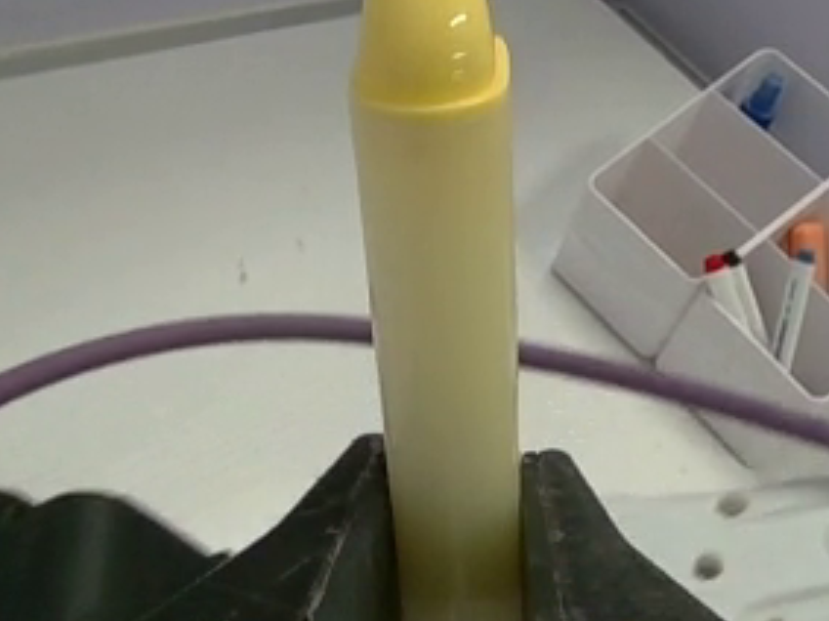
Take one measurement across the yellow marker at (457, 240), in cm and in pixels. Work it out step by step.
Physical span ≈ 1.4 cm
Opposite edges: (367, 243), (511, 239)
Span in the image = √((511 − 367)² + (243 − 239)²) = 144 px
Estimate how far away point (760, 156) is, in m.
0.698
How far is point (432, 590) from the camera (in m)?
0.131
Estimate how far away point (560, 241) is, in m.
0.706
